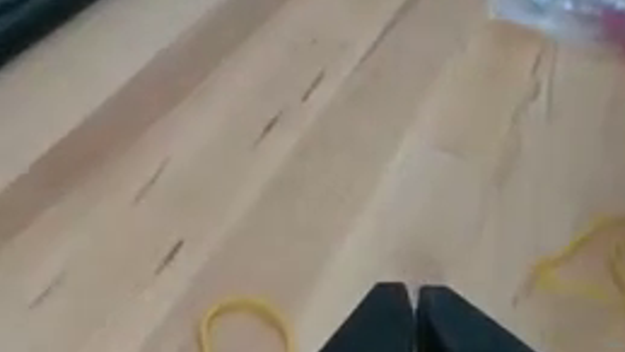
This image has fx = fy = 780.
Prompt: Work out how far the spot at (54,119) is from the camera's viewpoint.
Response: 35.6 centimetres

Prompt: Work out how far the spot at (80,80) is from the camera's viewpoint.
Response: 37.9 centimetres

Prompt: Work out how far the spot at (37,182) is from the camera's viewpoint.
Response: 32.7 centimetres

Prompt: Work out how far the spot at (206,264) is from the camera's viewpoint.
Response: 30.6 centimetres

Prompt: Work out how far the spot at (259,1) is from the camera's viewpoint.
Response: 45.3 centimetres

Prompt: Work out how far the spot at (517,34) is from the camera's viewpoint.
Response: 46.6 centimetres

